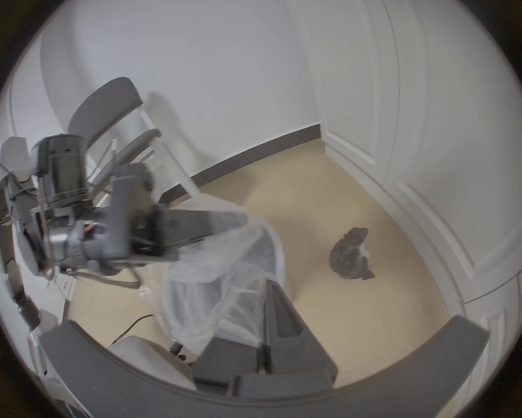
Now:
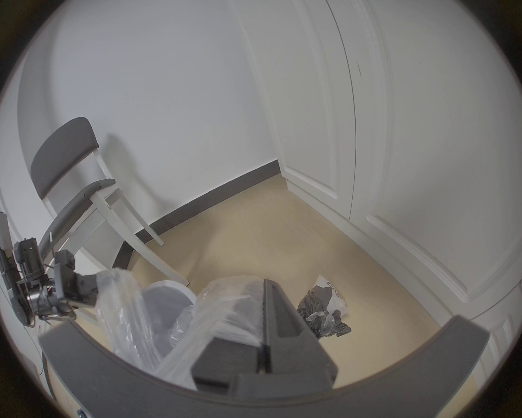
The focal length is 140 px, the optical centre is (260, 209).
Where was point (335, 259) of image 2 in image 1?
[364, 220]
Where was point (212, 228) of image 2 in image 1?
[251, 183]
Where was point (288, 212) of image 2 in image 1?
[325, 174]
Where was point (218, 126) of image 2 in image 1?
[263, 86]
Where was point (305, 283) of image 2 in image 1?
[337, 238]
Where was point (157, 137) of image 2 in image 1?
[202, 94]
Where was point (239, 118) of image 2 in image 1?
[284, 80]
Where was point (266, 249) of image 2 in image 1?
[303, 203]
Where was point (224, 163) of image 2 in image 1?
[266, 123]
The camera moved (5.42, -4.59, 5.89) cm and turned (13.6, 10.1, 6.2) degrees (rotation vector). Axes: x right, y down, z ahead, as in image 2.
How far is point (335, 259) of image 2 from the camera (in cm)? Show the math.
In image 1: (364, 220)
Lens distortion: too large to triangulate
Depth ≈ 37.6 cm
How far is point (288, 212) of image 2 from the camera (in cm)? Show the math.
In image 1: (325, 174)
Lens distortion: small
Without the rotation = (325, 174) rotated by (-13.6, -10.1, -6.2) degrees = (293, 204)
Parallax in y = 204 - 212 = -8 px, too small to triangulate
Depth ≈ 59.7 cm
